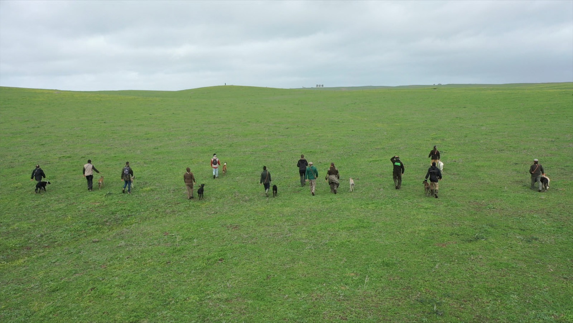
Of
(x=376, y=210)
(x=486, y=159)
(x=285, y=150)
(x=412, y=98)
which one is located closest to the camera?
(x=376, y=210)

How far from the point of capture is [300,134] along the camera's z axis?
140 feet

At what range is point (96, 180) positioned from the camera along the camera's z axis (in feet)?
88.9

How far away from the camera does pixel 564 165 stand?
2661cm

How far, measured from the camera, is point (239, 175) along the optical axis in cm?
2823

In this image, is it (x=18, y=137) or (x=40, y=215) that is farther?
(x=18, y=137)

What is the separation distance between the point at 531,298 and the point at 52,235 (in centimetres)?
2094

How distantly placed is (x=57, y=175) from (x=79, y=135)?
16887mm

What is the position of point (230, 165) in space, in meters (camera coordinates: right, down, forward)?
(-4.99, 0.40, 31.08)

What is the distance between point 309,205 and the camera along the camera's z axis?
813 inches

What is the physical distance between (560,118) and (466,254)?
40884 millimetres

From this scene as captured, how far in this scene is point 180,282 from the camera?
500 inches

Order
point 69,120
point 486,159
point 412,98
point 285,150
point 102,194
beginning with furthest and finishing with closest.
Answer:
point 412,98
point 69,120
point 285,150
point 486,159
point 102,194

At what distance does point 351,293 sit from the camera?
38.1ft

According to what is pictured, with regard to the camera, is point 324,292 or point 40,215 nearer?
point 324,292

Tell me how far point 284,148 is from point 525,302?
27.4 metres

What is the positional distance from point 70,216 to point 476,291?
20.8 metres

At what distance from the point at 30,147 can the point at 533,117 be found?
60.1m

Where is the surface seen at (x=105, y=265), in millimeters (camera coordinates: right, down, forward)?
(-7456, 4285, 14297)

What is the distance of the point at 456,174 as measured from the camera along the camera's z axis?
26.2 metres

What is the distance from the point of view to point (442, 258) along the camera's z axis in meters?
13.7

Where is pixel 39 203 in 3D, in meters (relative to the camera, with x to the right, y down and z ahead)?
(-15.79, 2.69, 22.20)

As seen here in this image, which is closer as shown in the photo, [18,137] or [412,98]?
[18,137]
